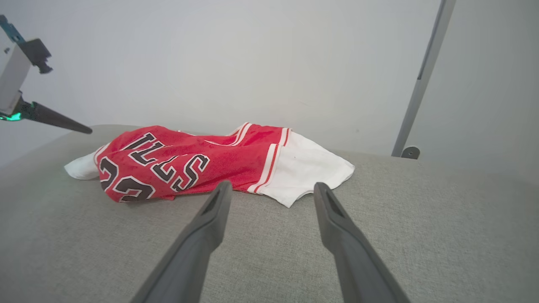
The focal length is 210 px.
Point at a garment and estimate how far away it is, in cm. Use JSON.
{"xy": [160, 162], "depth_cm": 26.3}
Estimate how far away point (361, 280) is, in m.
0.060
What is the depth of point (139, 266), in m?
0.219
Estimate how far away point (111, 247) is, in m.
0.238
